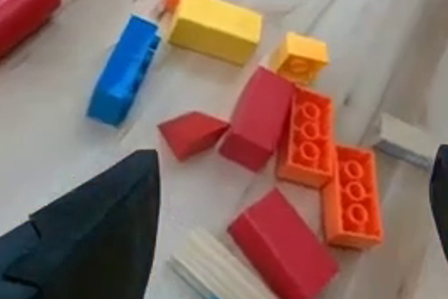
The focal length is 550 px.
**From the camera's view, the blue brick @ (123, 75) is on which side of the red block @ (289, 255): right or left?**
Left

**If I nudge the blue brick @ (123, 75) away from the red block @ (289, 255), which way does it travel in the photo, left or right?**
Left

